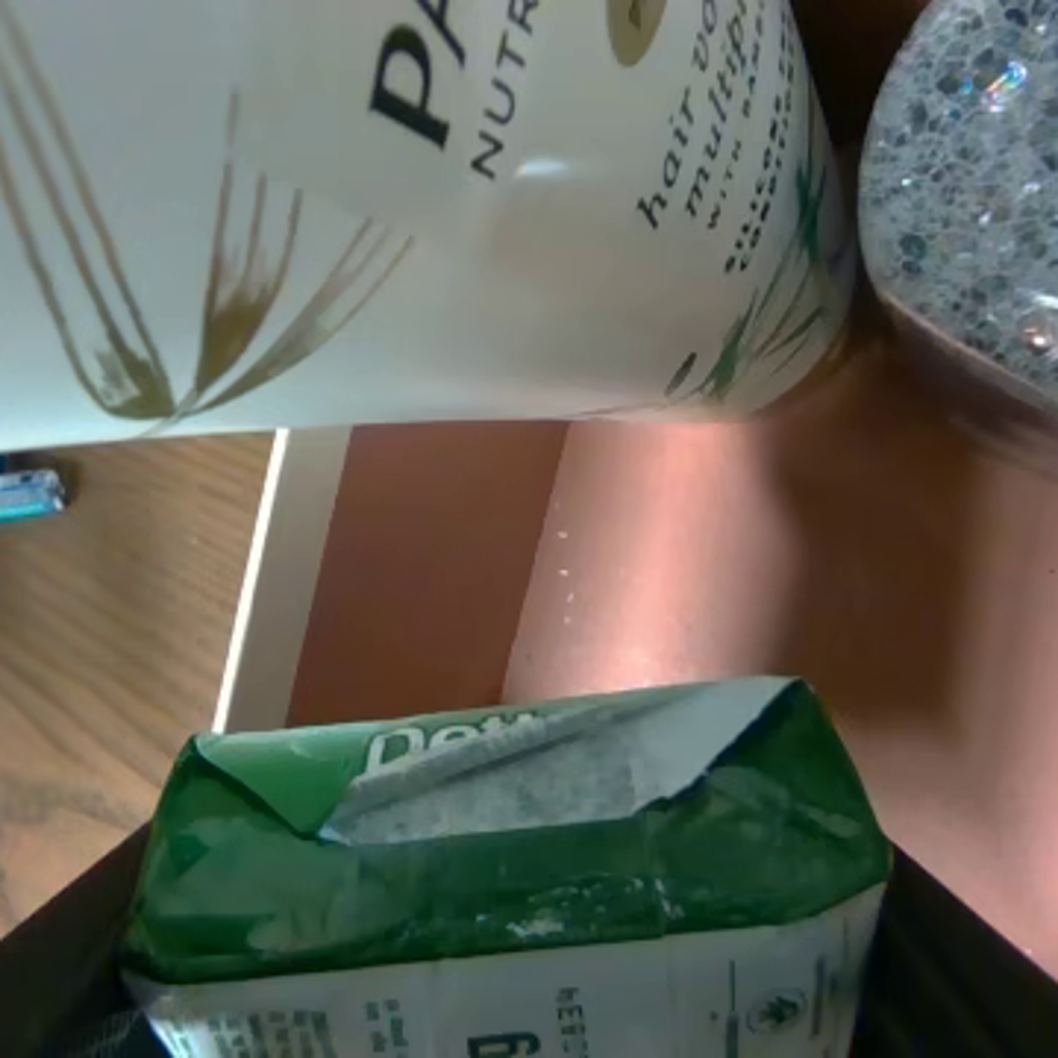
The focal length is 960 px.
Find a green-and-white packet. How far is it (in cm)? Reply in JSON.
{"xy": [512, 853], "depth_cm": 7.0}
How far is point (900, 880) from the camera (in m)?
0.075
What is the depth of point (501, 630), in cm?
18.9
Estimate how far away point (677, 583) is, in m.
0.184
